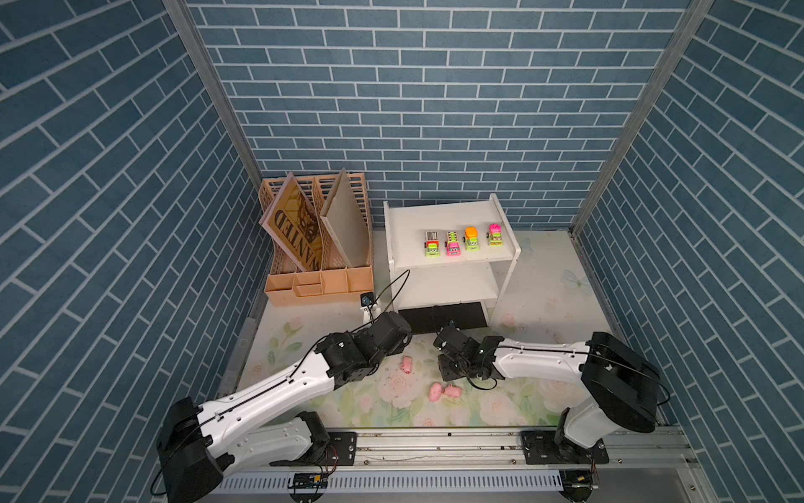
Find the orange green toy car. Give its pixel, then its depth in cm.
(470, 239), 69.7 cm
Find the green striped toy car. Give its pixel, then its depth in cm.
(453, 249), 68.4 cm
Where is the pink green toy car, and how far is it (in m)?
(494, 234), 0.704 m
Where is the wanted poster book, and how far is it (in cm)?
(292, 217), 94.5 cm
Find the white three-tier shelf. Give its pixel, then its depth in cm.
(451, 260), 69.0 cm
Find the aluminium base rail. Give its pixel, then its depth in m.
(344, 450), 0.746 m
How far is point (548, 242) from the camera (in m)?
1.22
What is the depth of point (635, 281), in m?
0.94
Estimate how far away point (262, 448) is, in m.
0.53
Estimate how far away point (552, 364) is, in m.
0.51
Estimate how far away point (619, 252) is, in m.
1.01
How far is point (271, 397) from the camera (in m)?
0.45
